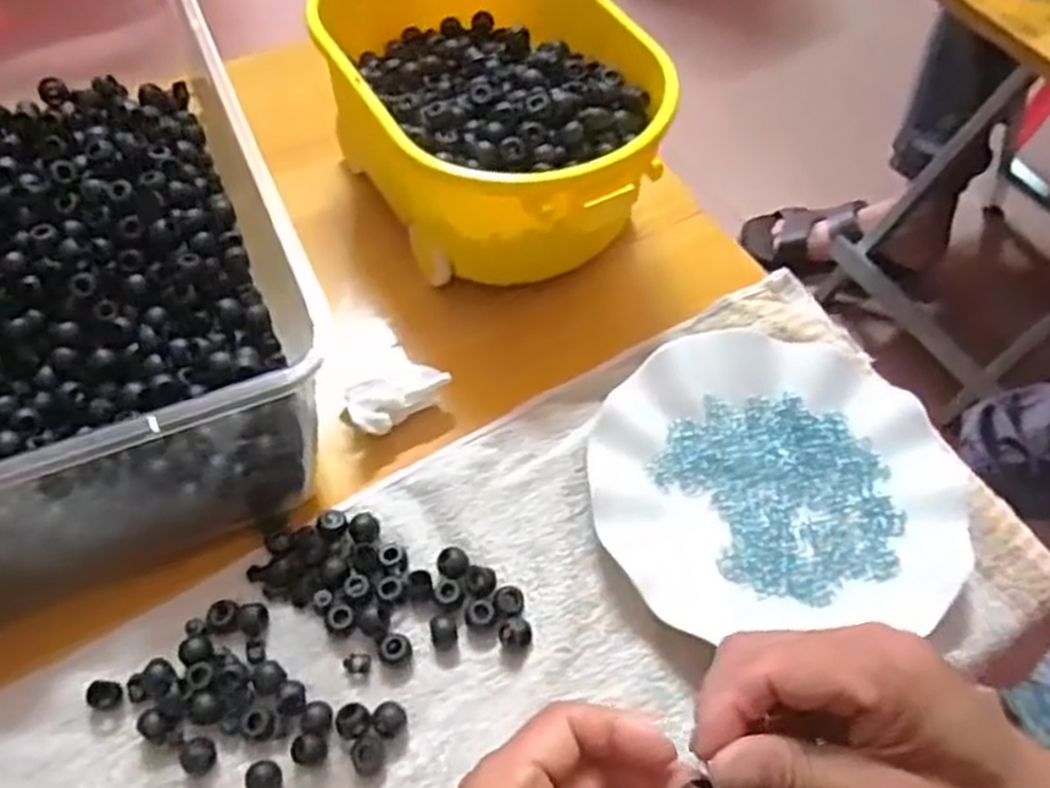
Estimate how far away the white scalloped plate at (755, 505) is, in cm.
44.3
